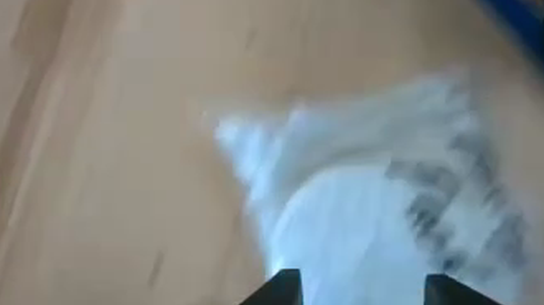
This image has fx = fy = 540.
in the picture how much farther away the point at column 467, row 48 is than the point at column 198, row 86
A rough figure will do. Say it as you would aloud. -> thirty-one millimetres
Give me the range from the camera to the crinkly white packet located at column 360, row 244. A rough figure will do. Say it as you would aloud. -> one hundred fifty-five millimetres
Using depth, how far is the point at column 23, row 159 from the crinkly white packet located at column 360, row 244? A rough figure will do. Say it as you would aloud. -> ninety-three millimetres
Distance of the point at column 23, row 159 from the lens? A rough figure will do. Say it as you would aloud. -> one hundred forty-one millimetres
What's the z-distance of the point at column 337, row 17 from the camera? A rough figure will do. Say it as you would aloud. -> one hundred eighty millimetres
